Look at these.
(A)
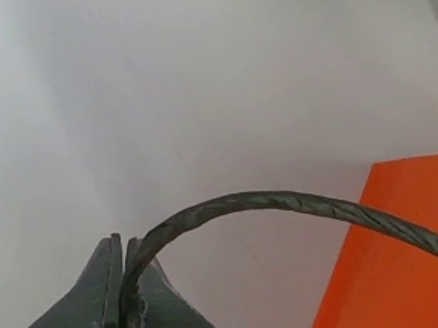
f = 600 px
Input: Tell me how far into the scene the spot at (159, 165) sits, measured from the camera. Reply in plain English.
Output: Around 38.5 cm.
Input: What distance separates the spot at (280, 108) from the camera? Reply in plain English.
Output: Looks like 39.2 cm.
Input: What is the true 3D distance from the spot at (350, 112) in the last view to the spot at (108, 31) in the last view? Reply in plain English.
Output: Around 16.4 cm.
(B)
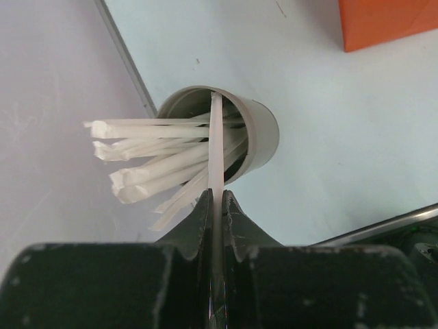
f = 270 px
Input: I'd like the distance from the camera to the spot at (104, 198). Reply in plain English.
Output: Its depth is about 34.9 cm.
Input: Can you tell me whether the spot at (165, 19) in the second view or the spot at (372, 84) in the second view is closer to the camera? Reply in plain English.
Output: The spot at (372, 84) in the second view is nearer.
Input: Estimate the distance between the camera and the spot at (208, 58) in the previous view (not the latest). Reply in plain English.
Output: Around 39.1 cm.
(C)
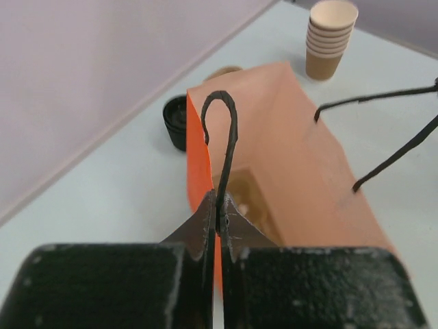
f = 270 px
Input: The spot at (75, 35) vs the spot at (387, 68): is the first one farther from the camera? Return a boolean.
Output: false
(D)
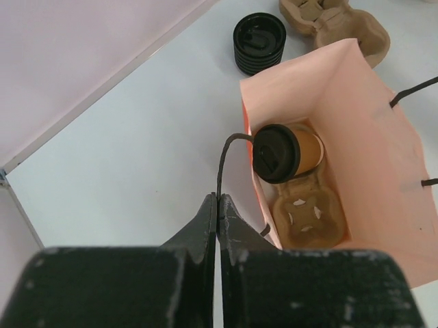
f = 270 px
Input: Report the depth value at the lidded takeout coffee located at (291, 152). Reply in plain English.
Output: 34.2 cm or so.
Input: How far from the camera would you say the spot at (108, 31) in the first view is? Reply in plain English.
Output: About 38.7 cm from the camera.
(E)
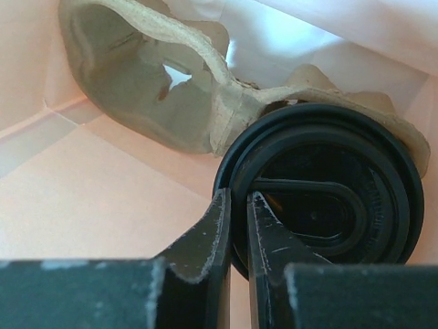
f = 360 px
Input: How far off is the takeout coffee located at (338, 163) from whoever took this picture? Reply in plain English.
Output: Roughly 14.6 cm from the viewpoint.
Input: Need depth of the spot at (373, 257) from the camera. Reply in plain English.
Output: 14.7 cm from the camera.
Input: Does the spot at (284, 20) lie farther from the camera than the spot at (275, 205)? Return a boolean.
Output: true
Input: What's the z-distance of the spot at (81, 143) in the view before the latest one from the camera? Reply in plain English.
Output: Around 55.7 cm.
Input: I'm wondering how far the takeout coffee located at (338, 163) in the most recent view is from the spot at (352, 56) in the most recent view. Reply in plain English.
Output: That's roughly 11.0 cm.
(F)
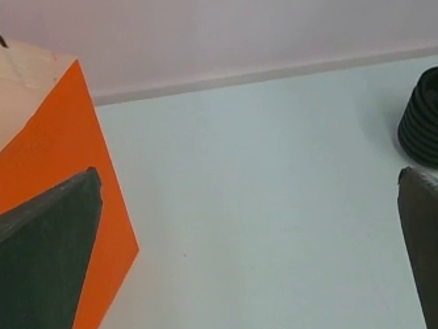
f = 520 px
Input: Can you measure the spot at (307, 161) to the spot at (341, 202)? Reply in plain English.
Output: Roughly 6.7 cm.
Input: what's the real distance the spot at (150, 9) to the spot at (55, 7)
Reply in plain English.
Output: Around 11.0 cm.
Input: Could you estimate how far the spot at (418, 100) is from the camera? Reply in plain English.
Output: 55.6 cm.
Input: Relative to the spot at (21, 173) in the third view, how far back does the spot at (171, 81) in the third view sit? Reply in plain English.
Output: 15.3 cm more distance.
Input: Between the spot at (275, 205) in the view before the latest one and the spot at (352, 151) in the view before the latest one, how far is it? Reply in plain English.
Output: My estimate is 3.9 cm.
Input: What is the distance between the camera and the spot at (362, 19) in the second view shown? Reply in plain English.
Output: The spot at (362, 19) in the second view shown sits about 23.8 cm away.
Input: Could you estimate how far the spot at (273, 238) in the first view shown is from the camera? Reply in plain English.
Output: Roughly 38.8 cm from the viewpoint.
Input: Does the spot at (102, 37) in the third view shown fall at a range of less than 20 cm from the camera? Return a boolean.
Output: false
